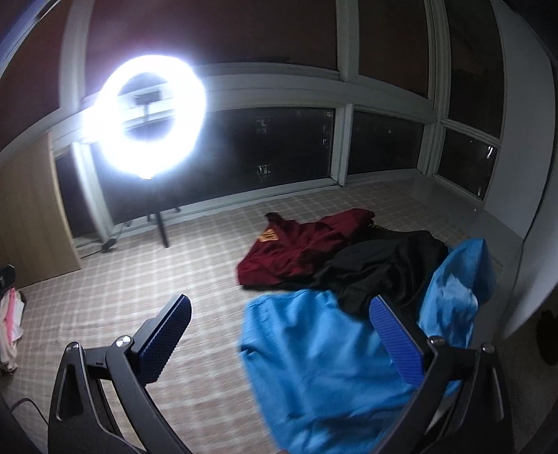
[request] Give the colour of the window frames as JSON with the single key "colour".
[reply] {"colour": "white"}
[request] Find the depth of the point at x=334, y=360. Answer in millimetres. Digits only.
[reply] 254
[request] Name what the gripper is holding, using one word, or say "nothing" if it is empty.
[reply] Nothing
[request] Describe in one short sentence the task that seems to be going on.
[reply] Clothes or fabric items on a table seem to be getting sorted or folded.
[request] What's the camera depth reading for the point at x=340, y=229? Answer in millimetres. Digits only.
[reply] 406
[request] Find out if the bright blue garment @ x=324, y=367 is farther than 560 mm from the camera
Write 1 for yes and 0 for no.
[reply] 0
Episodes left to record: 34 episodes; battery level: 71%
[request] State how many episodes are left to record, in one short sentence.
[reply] There are 34 episodes left to record.
